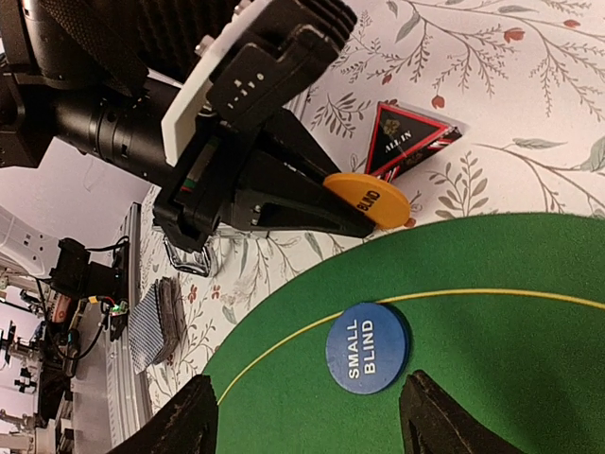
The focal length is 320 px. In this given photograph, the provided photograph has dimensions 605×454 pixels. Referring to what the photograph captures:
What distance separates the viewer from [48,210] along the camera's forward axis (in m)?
0.584

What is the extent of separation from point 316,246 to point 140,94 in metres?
0.142

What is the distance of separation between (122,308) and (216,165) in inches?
16.20

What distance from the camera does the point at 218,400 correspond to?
22.0 cm

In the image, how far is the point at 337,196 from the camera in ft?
0.531

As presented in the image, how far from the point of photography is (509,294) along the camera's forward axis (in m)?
0.117

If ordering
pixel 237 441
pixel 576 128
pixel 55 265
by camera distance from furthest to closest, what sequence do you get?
pixel 55 265 > pixel 237 441 > pixel 576 128

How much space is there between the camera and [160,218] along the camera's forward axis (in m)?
0.129

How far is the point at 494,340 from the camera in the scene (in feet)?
0.375

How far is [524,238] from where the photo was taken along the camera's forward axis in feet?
0.394

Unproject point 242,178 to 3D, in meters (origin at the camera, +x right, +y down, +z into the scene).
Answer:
(-0.027, -0.020, 0.138)

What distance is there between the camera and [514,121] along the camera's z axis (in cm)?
14.1

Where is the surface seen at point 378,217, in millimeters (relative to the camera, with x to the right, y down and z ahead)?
(39, -4, 166)

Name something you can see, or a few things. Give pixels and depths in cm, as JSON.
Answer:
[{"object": "blue SMALL BLIND disc", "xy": [368, 347], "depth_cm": 15.2}]

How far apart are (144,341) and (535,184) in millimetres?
358

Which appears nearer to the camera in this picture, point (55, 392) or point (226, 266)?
point (226, 266)

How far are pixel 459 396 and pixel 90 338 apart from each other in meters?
0.762

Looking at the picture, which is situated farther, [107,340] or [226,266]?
[107,340]
